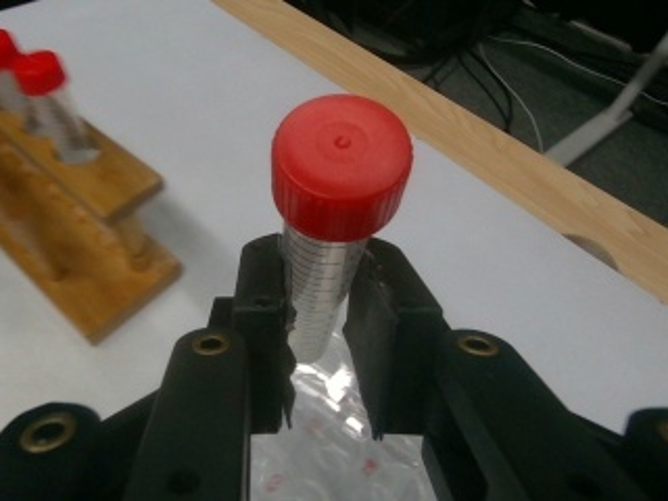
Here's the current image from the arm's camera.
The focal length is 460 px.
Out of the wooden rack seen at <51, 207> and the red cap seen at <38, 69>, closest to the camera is the red cap.
